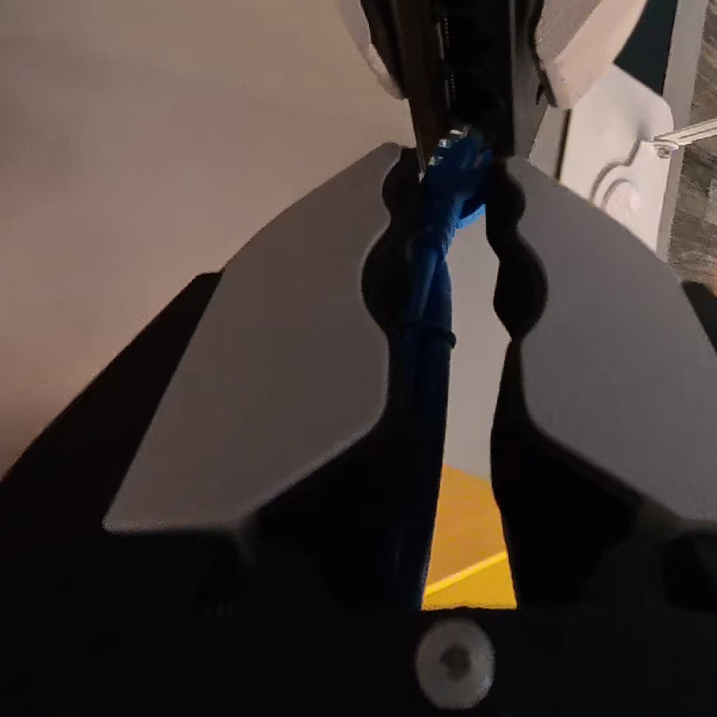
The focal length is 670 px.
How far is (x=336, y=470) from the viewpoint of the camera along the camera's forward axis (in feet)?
0.24

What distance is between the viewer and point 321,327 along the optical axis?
90 mm

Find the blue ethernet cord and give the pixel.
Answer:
[432, 288]

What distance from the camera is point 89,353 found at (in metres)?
0.28

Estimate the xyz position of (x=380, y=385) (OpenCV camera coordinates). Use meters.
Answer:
(0.003, 0.002, 0.081)

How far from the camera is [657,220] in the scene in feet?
1.76

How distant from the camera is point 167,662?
6.0 cm

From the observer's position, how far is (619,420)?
74mm

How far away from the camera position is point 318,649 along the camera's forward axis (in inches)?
2.33

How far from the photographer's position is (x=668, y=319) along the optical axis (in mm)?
83
